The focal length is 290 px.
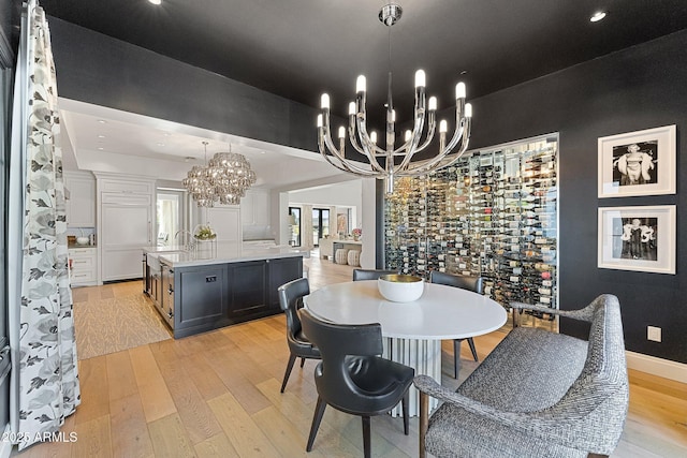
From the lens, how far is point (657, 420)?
1.85 meters

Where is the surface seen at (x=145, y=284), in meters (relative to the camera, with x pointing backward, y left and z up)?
(-5.02, 3.41, -0.96)

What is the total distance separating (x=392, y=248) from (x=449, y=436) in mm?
3479

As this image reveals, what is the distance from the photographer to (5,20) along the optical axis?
60.7 inches

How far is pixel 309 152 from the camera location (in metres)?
3.55

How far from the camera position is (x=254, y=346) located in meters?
3.01

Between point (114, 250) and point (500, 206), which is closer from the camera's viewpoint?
point (500, 206)

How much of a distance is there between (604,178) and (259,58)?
3.19 m

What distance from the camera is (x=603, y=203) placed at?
2.57m

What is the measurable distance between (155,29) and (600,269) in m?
4.14

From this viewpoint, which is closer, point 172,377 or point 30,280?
point 30,280

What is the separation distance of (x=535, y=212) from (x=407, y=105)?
1.86 metres

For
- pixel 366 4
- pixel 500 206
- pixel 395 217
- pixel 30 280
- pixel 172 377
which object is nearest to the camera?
pixel 30 280

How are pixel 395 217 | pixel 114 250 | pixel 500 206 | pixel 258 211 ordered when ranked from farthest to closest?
pixel 258 211, pixel 114 250, pixel 395 217, pixel 500 206

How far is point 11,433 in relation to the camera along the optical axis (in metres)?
1.59

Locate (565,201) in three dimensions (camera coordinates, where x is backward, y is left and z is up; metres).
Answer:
(-2.79, -2.12, 0.27)

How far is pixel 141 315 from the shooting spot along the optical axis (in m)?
3.96

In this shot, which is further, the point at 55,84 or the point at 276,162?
the point at 276,162

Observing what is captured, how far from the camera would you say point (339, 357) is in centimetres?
135

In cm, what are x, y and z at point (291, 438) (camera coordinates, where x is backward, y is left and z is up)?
(-172, 31, -124)

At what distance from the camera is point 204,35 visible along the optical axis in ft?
7.27

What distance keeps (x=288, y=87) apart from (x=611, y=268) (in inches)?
137

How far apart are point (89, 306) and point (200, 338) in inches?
101
